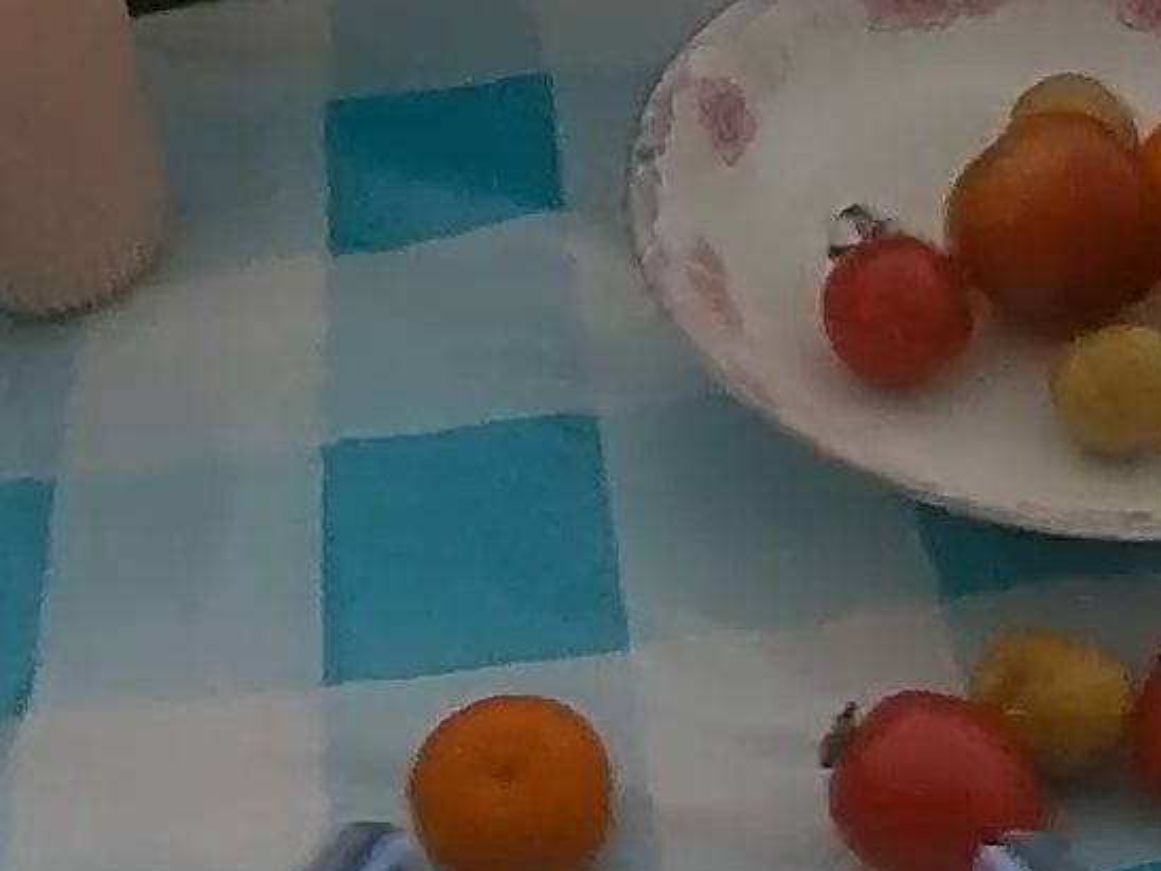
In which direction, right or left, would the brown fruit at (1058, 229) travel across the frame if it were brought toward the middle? left
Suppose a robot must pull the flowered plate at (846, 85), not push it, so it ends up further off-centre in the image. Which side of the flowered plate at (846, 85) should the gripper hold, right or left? right
